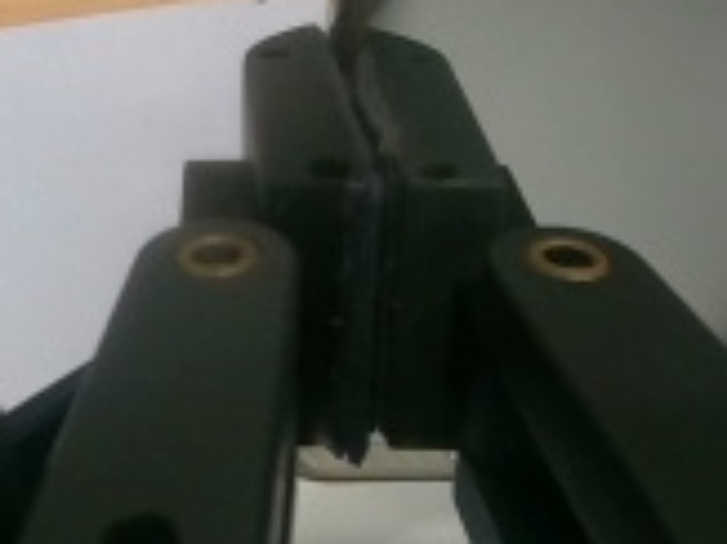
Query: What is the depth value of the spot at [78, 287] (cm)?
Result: Estimated at 22.2 centimeters.
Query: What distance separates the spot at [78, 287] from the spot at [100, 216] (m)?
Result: roughly 0.019 meters
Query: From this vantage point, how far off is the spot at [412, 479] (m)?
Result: Maybe 0.218 meters.
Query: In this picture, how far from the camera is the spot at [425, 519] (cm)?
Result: About 21.6 centimeters.
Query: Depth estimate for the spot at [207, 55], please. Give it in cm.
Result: 25.3 centimeters, roughly.
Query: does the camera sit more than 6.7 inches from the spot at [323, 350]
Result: No
